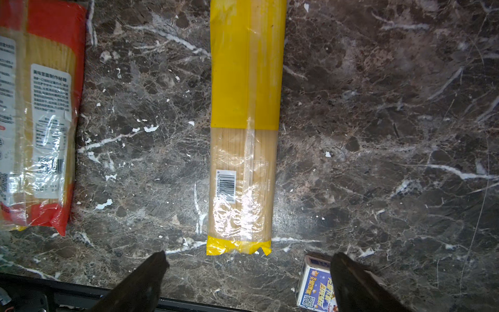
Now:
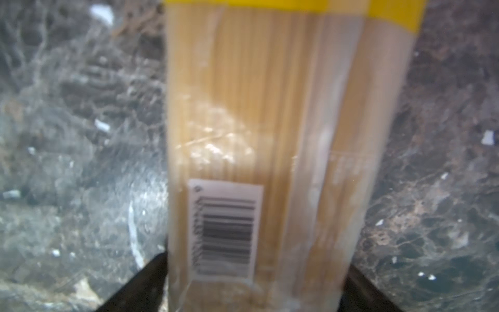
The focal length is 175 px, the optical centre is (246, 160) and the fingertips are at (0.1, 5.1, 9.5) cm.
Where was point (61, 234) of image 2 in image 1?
[170, 195]
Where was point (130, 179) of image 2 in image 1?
[195, 173]
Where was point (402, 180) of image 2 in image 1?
[296, 172]
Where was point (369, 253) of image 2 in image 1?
[290, 205]
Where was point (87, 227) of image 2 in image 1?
[179, 192]
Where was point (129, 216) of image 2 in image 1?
[194, 187]
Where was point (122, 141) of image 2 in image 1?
[194, 160]
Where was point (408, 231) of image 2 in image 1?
[305, 194]
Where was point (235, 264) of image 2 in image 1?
[229, 196]
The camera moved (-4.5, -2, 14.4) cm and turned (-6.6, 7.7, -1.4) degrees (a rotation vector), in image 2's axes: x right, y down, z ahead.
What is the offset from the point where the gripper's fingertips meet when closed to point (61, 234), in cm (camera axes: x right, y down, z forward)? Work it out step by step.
Same point in image 1: (170, 195)
Lens distortion: small
Corrected for the turn = (170, 195) rotated by (6.6, -7.7, 1.4) degrees = (141, 174)
Parallax in x = 141 - 61 = 80 px
Pixels from centre = 141 - 246 = -105 px
Depth = (focal length * move right - pixels from centre * move ahead) / parallax = (175 * (-4.5) - (-105) * 14.4) / 80 = (-787.5 - (-1512)) / 80 = 724.5 / 80 = 9.1 cm
Right of the camera ≈ -9.7 cm
Down from the camera ≈ 3.6 cm
Offset = (right, down, depth) - fingertips = (-9.7, 3.6, 9.1) - (0.1, 5.1, 9.5) = (-9.8, -1.5, -0.4) cm
Is that point where the fingertips would close? no
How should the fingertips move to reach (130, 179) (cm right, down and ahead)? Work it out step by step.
Same point in image 1: (195, 173)
Lens distortion: small
Corrected for the turn = (195, 173) rotated by (6.6, -7.7, 1.4) degrees = (168, 151)
Parallax in x = 168 - 130 = 38 px
Pixels from centre = 168 - 246 = -78 px
Depth = (focal length * move right - pixels from centre * move ahead) / parallax = (175 * (-4.5) - (-78) * 14.4) / 38 = (-787.5 - (-1123.2)) / 38 = 335.7 / 38 = 8.8 cm
Right of the camera = (x - centre x) * depth / focal length = (130 - 246) * 8.8 / 175 = -5.8 cm
Down from the camera = (y - centre y) * depth / focal length = (179 - 160) * 8.8 / 175 = 1.0 cm
Offset = (right, down, depth) - fingertips = (-5.8, 1.0, 8.8) - (0.1, 5.1, 9.5) = (-5.9, -4.1, -0.7) cm
Is that point where the fingertips would close? no
